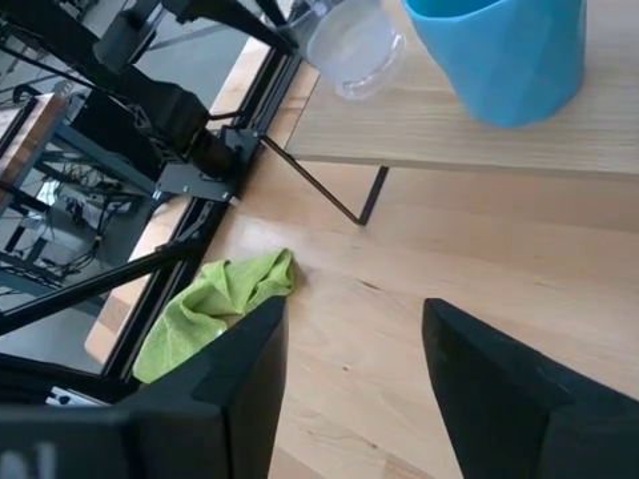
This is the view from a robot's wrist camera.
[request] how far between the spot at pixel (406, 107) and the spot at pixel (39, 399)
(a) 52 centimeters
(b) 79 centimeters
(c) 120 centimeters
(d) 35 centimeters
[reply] (a)
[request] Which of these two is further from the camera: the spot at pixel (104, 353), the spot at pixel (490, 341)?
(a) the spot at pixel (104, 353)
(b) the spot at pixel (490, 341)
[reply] (a)
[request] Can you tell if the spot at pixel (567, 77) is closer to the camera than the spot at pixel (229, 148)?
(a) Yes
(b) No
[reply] (a)
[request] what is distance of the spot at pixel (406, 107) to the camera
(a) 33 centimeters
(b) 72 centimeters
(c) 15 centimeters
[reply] (a)
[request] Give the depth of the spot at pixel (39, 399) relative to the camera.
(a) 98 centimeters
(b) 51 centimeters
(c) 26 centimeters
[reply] (b)
